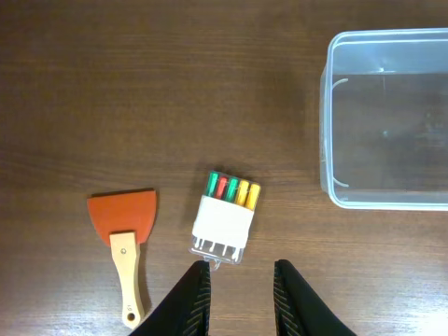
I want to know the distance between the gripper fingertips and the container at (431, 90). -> 426 mm.
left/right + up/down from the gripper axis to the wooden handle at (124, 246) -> Left: 161 mm, down: 201 mm.
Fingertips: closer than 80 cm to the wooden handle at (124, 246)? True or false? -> True.
